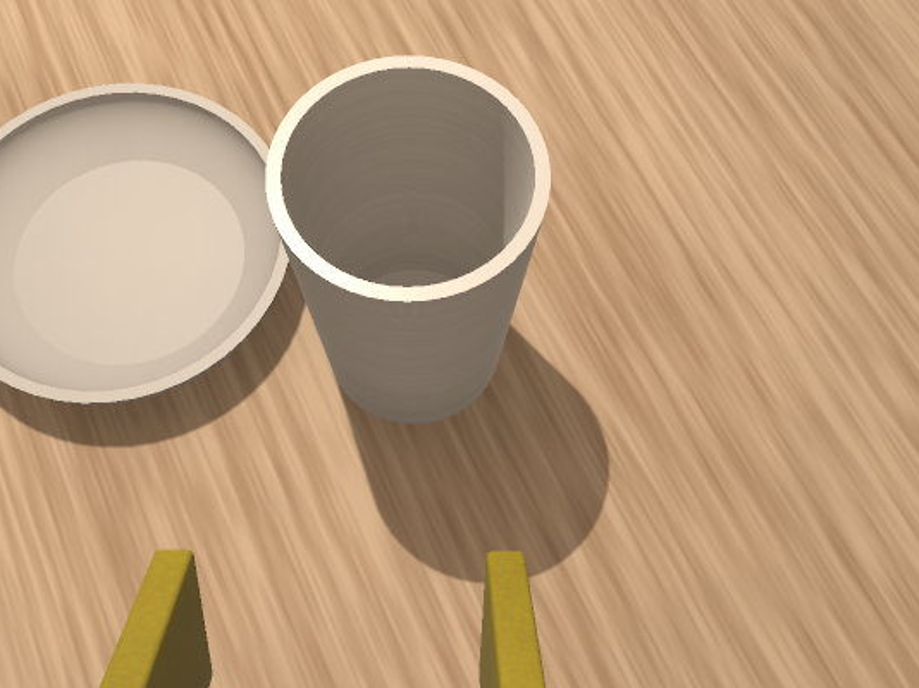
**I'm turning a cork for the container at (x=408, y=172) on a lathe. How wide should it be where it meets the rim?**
Roughly 6 cm

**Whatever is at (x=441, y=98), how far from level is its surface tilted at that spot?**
Roughly 88 deg

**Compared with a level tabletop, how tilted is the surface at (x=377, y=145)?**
Roughly 88 deg

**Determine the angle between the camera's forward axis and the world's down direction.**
Roughly 23 deg

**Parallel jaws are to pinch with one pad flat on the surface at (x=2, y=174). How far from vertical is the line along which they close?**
Roughly 51 deg

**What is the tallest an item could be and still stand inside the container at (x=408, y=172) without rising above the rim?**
Roughly 10 cm

